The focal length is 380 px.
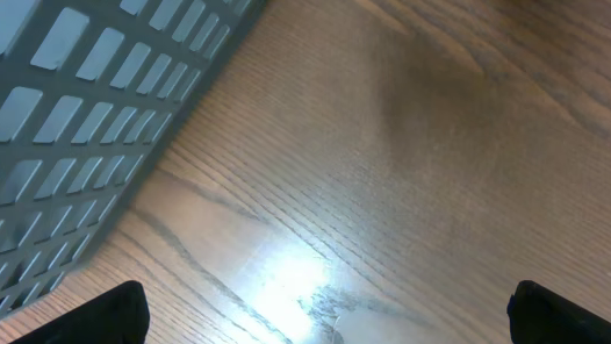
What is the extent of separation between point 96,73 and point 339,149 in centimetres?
17.4

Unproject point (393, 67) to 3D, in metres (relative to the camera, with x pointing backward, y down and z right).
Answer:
(-0.290, -0.081, 0.069)

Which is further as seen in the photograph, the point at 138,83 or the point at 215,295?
the point at 215,295

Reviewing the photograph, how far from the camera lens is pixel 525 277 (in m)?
0.270

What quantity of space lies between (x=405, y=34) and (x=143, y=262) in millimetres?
290

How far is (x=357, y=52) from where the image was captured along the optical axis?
296mm

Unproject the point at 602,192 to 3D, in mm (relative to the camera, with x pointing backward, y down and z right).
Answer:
(-259, 15, 214)

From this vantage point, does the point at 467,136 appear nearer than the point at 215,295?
Yes

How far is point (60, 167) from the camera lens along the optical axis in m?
0.207

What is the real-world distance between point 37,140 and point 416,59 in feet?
0.807

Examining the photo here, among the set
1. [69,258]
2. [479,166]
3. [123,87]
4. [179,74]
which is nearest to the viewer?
[123,87]

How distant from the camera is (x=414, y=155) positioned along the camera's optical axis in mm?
287

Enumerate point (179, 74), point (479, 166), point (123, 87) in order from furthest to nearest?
point (479, 166) → point (179, 74) → point (123, 87)

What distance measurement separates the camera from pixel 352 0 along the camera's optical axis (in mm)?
297

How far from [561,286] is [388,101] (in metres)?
0.187

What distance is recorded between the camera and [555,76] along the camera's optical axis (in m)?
0.266

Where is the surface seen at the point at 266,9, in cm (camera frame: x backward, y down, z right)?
(-31.2, -13.4, -3.2)

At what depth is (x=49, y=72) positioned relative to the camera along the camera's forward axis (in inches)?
6.14

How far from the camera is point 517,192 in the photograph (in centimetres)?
27.1

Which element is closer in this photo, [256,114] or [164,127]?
[164,127]

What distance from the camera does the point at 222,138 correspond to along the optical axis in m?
0.319

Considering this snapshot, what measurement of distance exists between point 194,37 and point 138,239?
0.188m

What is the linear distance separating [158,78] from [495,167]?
241 millimetres
